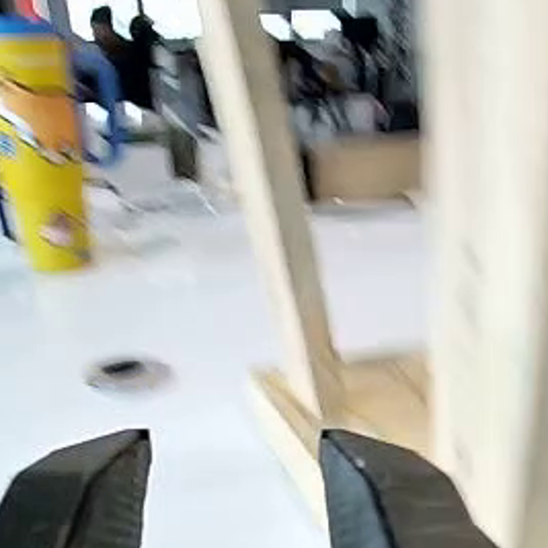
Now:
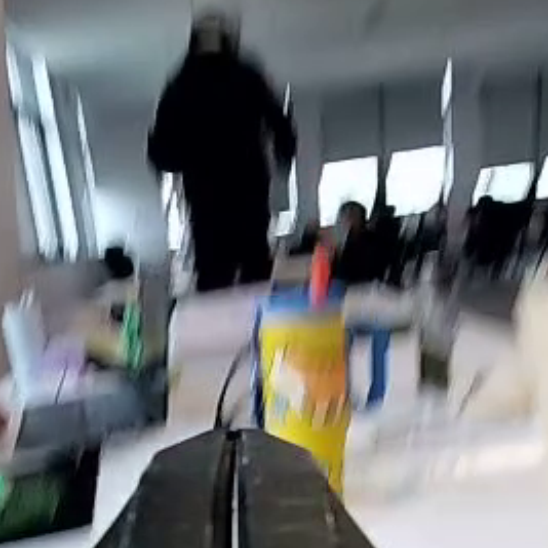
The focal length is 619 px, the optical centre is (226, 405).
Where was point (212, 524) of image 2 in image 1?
on the gripper
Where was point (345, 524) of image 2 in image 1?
on the gripper
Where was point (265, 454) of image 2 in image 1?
on the gripper
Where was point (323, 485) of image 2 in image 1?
on the gripper
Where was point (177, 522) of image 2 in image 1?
on the gripper
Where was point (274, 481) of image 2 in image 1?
on the gripper
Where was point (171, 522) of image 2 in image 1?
on the gripper
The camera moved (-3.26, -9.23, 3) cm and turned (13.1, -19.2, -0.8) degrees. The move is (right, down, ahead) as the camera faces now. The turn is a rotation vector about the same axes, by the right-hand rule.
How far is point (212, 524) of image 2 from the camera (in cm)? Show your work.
In image 1: it moves with the camera, so can't triangulate
Depth: about 6.9 cm
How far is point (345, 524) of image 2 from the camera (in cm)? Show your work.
In image 1: it moves with the camera, so can't triangulate
Depth: about 6.9 cm
